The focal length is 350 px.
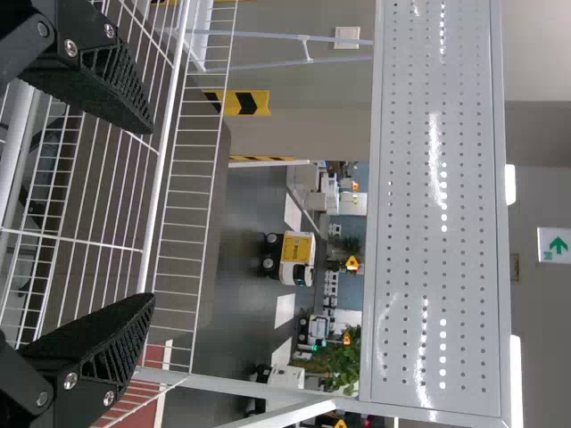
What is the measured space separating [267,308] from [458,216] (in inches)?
205.92

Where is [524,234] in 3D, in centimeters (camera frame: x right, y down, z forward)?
(150.2, 14.8, 223.1)

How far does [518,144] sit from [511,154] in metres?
0.161

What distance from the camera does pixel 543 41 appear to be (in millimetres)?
1513

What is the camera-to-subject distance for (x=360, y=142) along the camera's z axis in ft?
6.654

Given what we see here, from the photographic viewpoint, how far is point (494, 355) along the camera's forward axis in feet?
1.501

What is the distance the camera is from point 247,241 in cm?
458.6

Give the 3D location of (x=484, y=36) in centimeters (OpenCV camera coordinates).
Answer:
(30.4, -27.6, 54.4)

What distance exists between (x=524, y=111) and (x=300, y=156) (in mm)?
1263

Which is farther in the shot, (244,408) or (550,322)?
(244,408)

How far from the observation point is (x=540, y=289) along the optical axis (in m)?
2.167

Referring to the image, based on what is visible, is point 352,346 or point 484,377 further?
point 352,346

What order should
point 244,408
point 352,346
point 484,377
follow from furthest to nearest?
1. point 352,346
2. point 244,408
3. point 484,377

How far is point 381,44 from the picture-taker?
0.563 metres

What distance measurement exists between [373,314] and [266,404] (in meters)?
4.475

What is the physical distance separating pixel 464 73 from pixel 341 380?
8196mm

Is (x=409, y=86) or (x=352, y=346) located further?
(x=352, y=346)

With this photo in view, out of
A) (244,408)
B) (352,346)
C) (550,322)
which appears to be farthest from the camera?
(352,346)

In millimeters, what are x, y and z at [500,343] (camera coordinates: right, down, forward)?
(279, 174, 459)

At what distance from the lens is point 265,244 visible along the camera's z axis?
16.840ft

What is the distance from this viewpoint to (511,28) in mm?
1550

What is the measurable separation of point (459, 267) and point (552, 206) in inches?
87.95

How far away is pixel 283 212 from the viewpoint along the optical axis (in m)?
6.344
